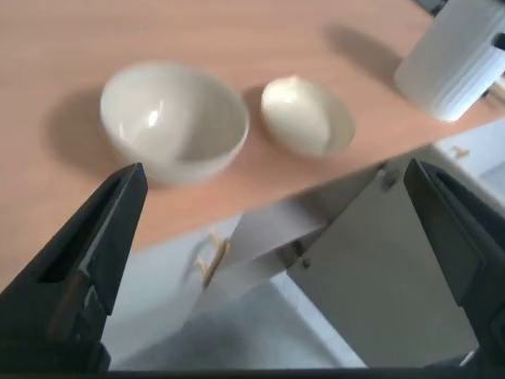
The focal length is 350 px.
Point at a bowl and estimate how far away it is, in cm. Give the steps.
Location: (306, 114)
Opposite edges: (262, 96), (351, 140)
Apparent size = √((351 − 262)² + (140 − 96)²) = 99 px
Real size ≈ 13.6 cm
Distance from the camera = focal length × real size ÷ apparent size = 350 × 13.6 ÷ 99 = 48.1 cm
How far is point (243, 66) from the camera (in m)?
0.526
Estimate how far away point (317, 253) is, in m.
0.974
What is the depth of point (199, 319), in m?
1.001
